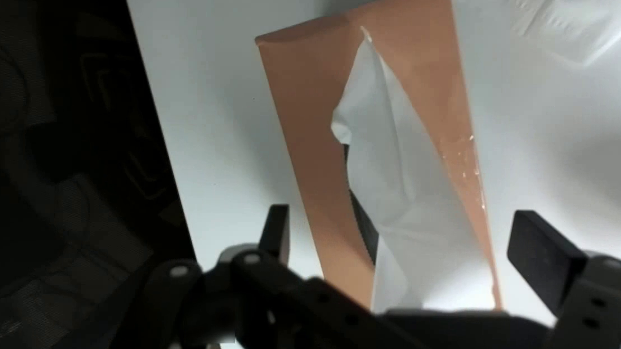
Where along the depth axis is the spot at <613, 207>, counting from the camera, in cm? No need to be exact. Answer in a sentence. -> The distance from the camera to the spot at <613, 207> is 33 cm.
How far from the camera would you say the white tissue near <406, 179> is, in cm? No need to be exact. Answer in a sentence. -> The distance from the camera to the white tissue near <406, 179> is 15 cm.
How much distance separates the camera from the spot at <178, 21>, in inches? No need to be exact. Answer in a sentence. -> The estimated depth of the spot at <178, 21> from the camera is 16 in.
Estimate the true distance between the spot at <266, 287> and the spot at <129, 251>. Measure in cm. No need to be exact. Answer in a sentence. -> As the crow flies, the spot at <266, 287> to the spot at <129, 251> is 56 cm.
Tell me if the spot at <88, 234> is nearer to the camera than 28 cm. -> nope
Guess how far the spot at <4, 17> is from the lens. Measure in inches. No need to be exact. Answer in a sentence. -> Measured from the camera, the spot at <4, 17> is 19 in away.
